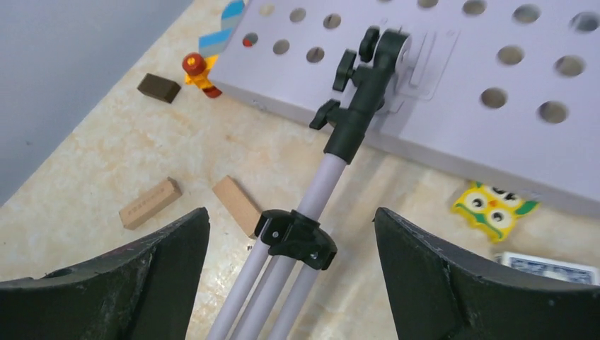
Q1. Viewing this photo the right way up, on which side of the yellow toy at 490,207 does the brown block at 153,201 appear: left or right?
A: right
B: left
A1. B: left

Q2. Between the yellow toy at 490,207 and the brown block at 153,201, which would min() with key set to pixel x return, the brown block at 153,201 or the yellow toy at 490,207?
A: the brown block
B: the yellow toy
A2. A: the brown block

